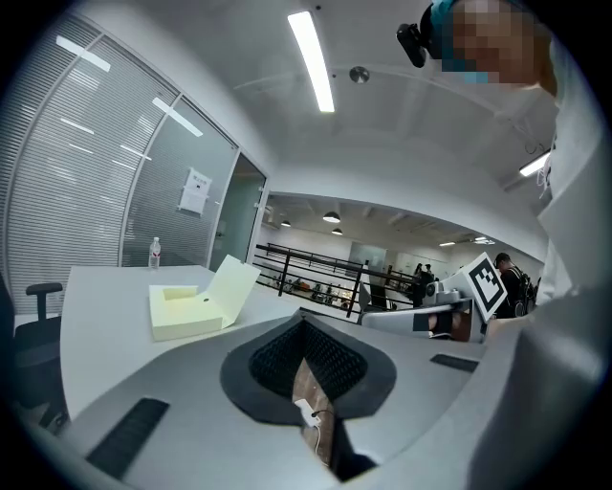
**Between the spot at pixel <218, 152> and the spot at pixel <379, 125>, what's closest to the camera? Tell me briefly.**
Should be the spot at pixel <218, 152>.

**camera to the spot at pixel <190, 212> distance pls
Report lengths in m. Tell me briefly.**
Around 1.37 m.

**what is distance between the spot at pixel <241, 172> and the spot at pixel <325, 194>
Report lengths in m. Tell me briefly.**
Just about 1.46 m.

